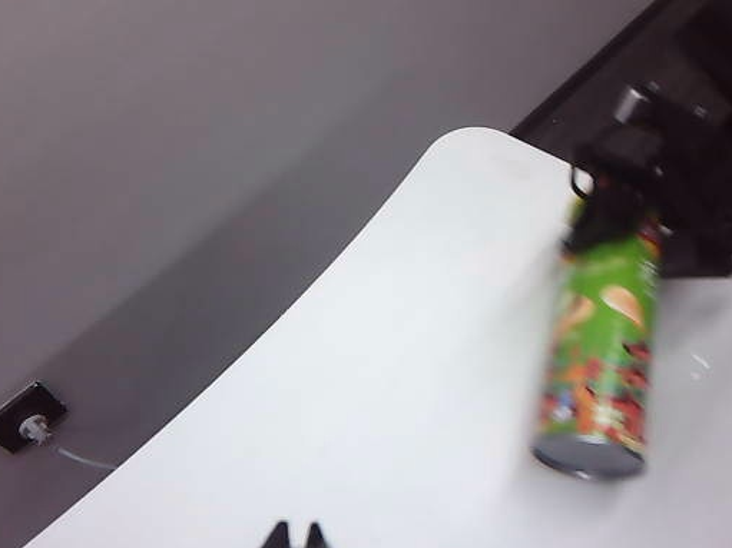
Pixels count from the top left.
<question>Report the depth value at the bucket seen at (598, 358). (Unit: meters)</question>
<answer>0.415 m</answer>
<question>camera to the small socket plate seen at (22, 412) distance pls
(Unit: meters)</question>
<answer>0.853 m</answer>
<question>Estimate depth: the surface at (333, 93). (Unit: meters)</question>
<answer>0.996 m</answer>
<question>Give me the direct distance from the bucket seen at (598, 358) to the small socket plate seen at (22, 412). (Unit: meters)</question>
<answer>0.754 m</answer>
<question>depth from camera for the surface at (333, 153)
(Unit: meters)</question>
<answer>1.070 m</answer>
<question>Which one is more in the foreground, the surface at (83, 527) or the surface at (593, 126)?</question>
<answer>the surface at (83, 527)</answer>
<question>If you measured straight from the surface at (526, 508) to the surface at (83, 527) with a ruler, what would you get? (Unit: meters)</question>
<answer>0.305 m</answer>
